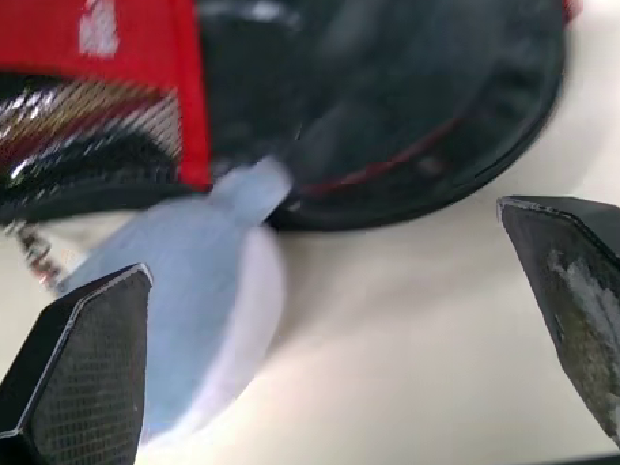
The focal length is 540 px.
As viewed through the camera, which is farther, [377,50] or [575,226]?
[377,50]

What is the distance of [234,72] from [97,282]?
142 millimetres

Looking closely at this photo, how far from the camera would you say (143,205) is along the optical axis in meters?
0.20

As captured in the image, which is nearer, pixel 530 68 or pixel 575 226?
pixel 575 226

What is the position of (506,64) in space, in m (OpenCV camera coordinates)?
(0.076, -0.066, 0.213)

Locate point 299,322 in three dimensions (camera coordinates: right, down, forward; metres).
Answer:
(-0.004, 0.032, 0.192)

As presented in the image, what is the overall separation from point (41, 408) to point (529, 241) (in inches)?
3.21

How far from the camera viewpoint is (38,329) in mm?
71

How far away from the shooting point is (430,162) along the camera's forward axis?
0.20 meters

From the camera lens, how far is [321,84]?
210mm

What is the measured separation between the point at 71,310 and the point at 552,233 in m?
0.07

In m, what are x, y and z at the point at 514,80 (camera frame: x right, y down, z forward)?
(0.079, -0.059, 0.211)

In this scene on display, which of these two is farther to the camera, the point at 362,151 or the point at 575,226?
the point at 362,151

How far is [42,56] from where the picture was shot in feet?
0.69

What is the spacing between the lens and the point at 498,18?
8.61 inches

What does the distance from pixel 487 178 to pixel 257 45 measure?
0.341ft

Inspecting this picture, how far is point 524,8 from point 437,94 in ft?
0.18

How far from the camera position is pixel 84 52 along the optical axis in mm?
211

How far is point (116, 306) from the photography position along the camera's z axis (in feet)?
0.28

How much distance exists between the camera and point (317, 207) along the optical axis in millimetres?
202
